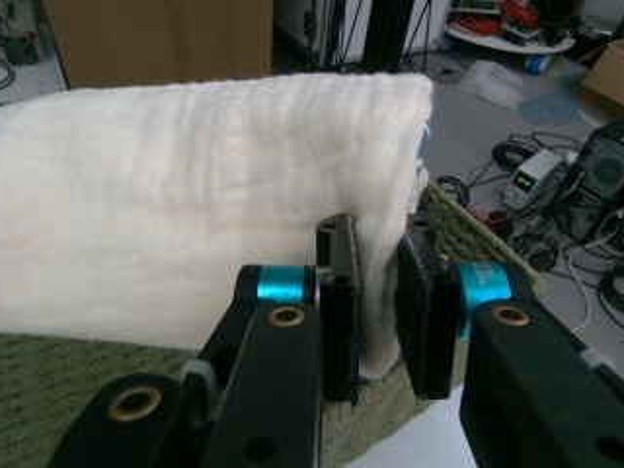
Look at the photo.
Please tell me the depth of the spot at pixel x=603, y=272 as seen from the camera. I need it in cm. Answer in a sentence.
Seen from the camera, the spot at pixel x=603, y=272 lies at a depth of 131.3 cm.
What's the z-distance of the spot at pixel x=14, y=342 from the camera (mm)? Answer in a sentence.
In camera coordinates, the spot at pixel x=14, y=342 has a depth of 265 mm.
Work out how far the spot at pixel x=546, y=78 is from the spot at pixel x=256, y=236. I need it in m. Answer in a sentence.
The direct distance between the spot at pixel x=546, y=78 and the spot at pixel x=256, y=236 works out to 2.706 m.
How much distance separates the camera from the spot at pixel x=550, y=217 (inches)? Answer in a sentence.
Looking through the camera, the spot at pixel x=550, y=217 is about 55.5 in away.
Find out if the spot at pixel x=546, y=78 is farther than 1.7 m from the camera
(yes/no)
Yes
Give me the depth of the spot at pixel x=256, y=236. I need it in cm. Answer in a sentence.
The spot at pixel x=256, y=236 is at a depth of 13.5 cm.
